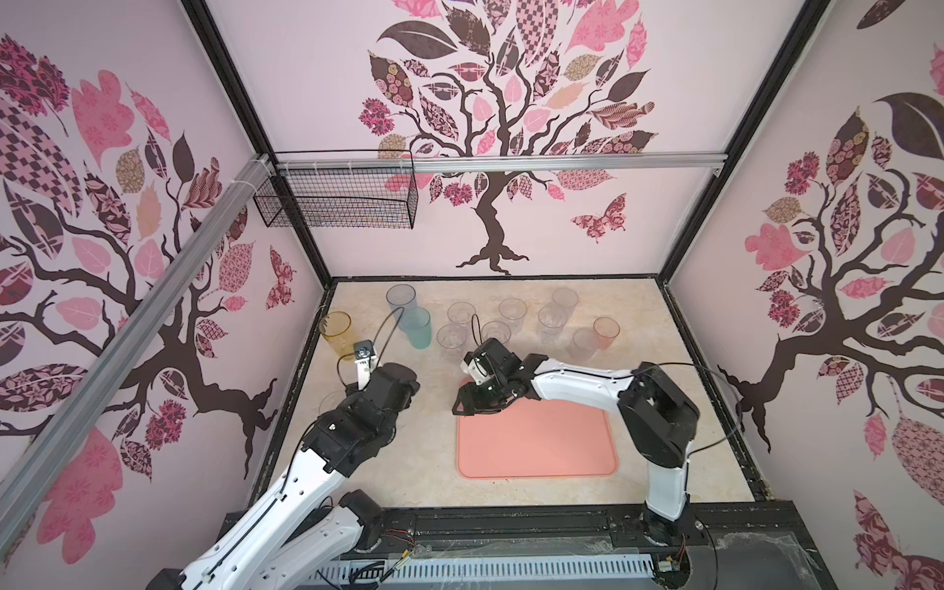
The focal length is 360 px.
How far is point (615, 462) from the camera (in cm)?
83.9
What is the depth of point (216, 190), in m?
0.76
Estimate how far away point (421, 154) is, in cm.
93.9
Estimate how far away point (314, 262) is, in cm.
116.5
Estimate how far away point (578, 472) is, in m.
0.83
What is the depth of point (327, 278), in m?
1.23
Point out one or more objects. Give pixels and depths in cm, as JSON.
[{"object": "black wire basket", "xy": [386, 198], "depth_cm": 81.5}, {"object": "pale pink cup", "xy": [585, 339], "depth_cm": 98.8}, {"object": "orange-pink cup", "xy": [606, 329], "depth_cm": 100.6}]
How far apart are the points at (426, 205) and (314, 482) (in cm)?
81.5
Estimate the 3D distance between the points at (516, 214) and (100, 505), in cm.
106.1
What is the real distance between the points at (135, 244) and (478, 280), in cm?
85.0
